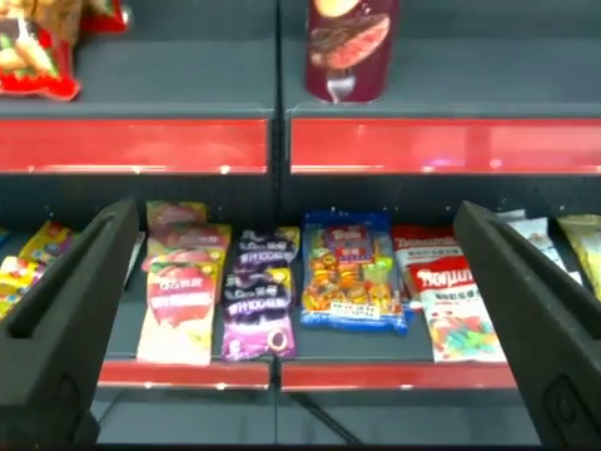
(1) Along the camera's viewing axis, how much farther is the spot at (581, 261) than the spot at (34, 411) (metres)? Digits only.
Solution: 0.701
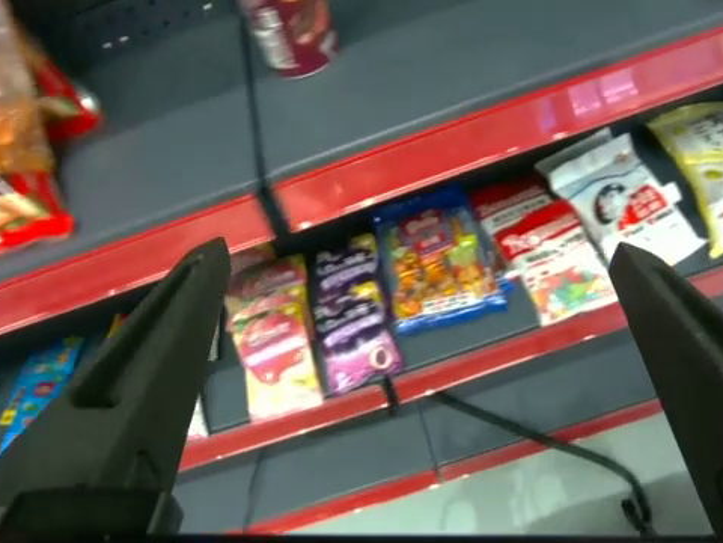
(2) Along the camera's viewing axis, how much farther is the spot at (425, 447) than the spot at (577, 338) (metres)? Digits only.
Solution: 0.322
